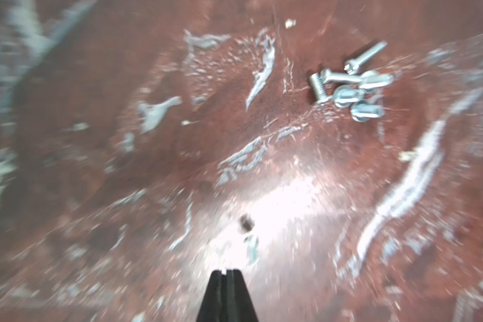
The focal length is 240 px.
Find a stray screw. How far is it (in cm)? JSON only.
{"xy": [364, 111], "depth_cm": 13.5}
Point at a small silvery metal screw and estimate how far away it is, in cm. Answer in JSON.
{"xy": [353, 64], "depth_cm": 12.6}
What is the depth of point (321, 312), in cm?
15.5
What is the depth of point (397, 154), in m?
0.141
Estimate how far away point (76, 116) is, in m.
0.127
